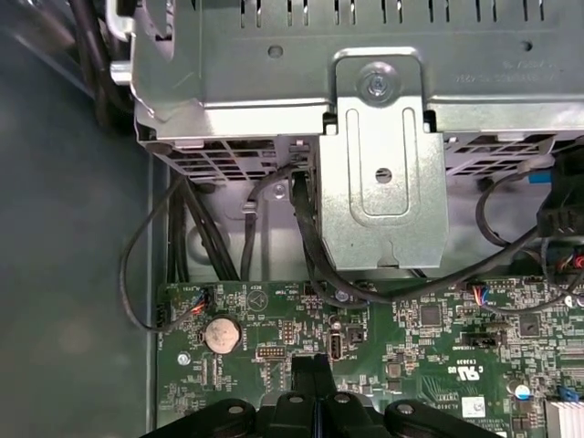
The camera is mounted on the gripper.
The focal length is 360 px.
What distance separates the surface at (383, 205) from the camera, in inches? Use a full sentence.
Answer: The surface at (383, 205) has a depth from the camera of 5.4 in.
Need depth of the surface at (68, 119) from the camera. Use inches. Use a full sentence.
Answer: The surface at (68, 119) is at a depth of 5.6 in.
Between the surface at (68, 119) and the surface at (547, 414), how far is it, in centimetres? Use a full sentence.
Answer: The segment joining the surface at (547, 414) and the surface at (68, 119) has a length of 28.5 cm.
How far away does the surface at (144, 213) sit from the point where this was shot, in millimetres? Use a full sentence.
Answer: From where the picture was taken, the surface at (144, 213) is about 206 mm away.
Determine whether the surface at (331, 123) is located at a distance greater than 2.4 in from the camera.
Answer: Yes.
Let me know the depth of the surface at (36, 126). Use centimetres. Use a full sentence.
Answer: The surface at (36, 126) sits 12.5 cm from the camera.
